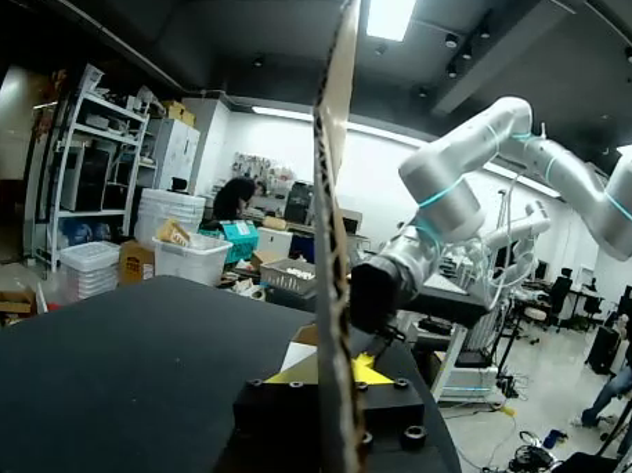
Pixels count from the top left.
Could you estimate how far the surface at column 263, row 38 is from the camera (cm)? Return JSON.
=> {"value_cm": 349.8}
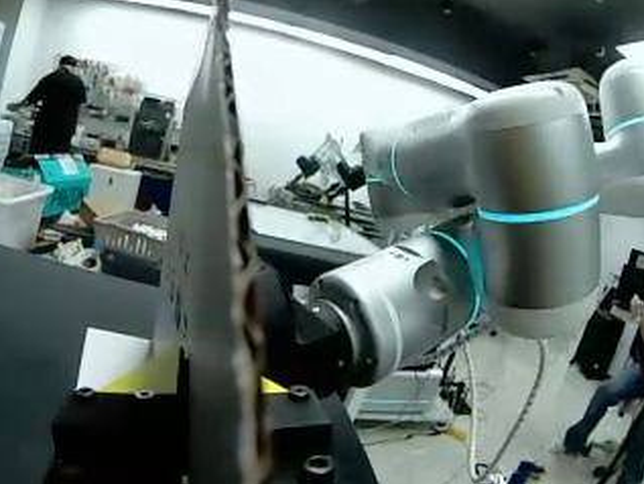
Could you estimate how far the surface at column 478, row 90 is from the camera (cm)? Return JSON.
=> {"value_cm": 541.8}
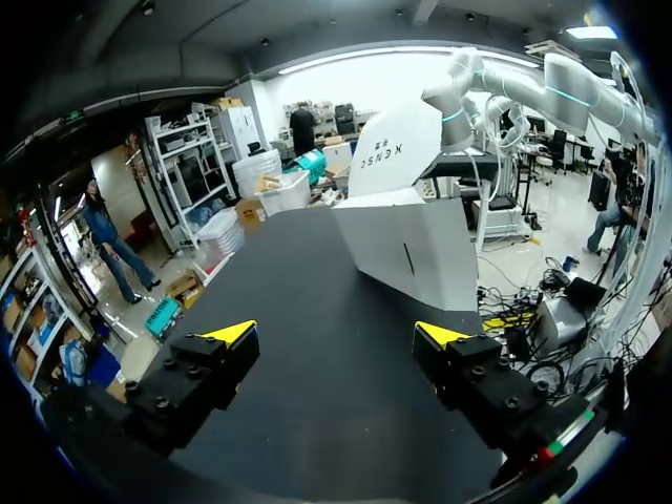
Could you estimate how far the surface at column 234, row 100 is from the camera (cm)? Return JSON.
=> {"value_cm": 346.3}
